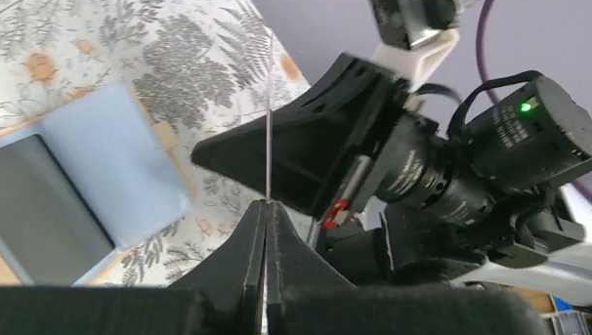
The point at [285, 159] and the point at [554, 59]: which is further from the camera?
point at [554, 59]
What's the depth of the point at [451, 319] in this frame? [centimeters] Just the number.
3.3
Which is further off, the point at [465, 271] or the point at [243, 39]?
point at [243, 39]
